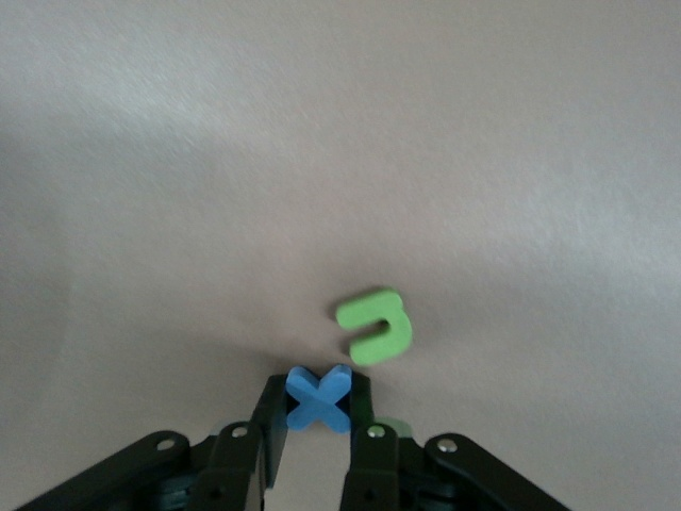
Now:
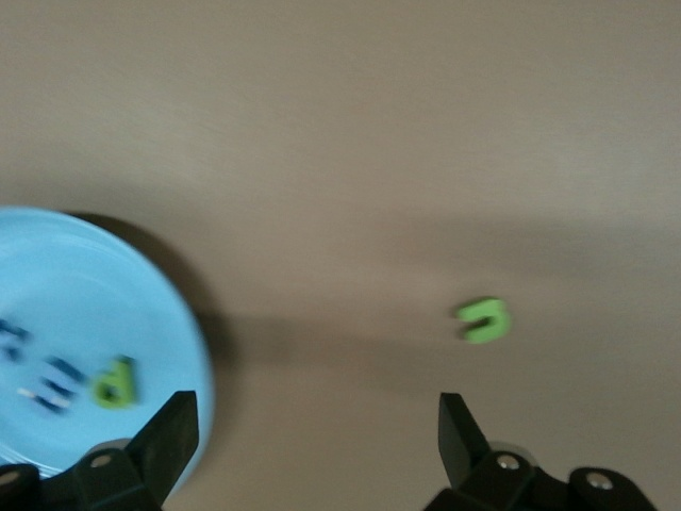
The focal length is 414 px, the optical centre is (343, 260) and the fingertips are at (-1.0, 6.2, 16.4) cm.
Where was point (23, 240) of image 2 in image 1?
out of view
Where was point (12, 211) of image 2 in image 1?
out of view
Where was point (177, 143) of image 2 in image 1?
out of view
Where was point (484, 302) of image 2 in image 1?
[379, 295]
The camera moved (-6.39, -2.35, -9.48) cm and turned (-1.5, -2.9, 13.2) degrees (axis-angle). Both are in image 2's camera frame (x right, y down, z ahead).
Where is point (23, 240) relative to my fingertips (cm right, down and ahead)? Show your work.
Match in image 1: out of view, so can't triangulate
Depth ≈ 24.3 cm
Right of the camera ≈ -19.0 cm
Down from the camera ≈ -1.2 cm
From the fingertips = (right, down, depth) − fingertips = (-19.0, -1.2, 24.3) − (-1.0, 6.2, 16.4) = (-18.0, -7.4, 7.9) cm
Would the fingertips close on that exact spot? no
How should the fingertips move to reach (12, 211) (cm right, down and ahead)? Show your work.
Match in image 1: out of view, so can't triangulate
Depth ≈ 22.0 cm
Right of the camera ≈ -17.9 cm
Down from the camera ≈ -2.6 cm
From the fingertips = (right, down, depth) − fingertips = (-17.9, -2.6, 22.0) − (-1.0, 6.2, 16.4) = (-16.9, -8.8, 5.6) cm
Would the fingertips close on that exact spot? no
